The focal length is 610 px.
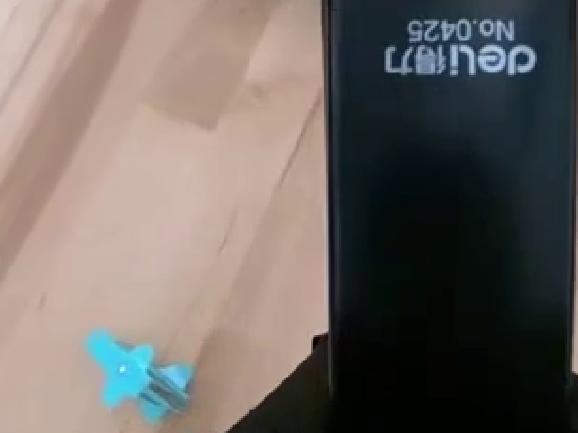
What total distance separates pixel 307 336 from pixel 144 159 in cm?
13.6

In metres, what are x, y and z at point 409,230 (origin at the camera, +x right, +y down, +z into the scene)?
(0.014, 0.002, 0.071)

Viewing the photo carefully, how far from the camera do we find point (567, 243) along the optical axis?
69mm

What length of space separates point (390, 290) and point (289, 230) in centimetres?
27.5

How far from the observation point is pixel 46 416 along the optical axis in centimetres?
31.5

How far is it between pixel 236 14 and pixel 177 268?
16.4 centimetres

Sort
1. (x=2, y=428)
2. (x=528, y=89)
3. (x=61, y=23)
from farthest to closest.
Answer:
1. (x=61, y=23)
2. (x=2, y=428)
3. (x=528, y=89)

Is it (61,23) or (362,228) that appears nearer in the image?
(362,228)

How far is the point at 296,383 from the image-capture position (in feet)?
0.275

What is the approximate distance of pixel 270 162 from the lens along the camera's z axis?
0.360 m

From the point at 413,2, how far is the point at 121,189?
0.998ft

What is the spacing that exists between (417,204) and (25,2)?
385 millimetres

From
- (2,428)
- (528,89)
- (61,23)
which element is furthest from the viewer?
(61,23)

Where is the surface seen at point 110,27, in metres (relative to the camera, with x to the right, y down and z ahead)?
(-0.104, -0.111, 0.389)

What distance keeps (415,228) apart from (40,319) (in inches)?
11.85

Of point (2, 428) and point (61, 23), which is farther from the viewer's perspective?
point (61, 23)

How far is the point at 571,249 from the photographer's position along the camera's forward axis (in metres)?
0.070

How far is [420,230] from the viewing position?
71mm

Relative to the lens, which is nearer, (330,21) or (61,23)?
(330,21)

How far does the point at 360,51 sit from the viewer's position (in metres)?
0.071

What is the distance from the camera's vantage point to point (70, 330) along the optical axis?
1.080 feet

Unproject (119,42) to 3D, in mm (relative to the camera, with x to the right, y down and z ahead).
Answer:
(-98, -102, 386)

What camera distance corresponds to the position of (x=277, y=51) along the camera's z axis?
1.261ft
